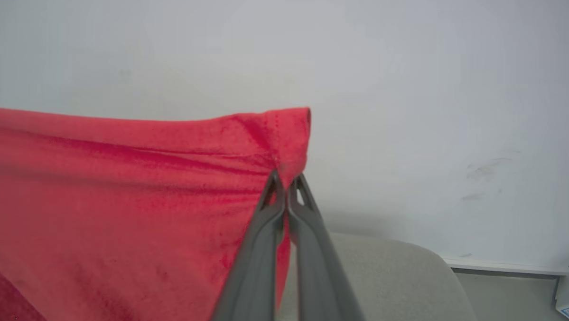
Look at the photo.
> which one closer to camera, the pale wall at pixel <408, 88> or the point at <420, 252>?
The pale wall at pixel <408, 88>
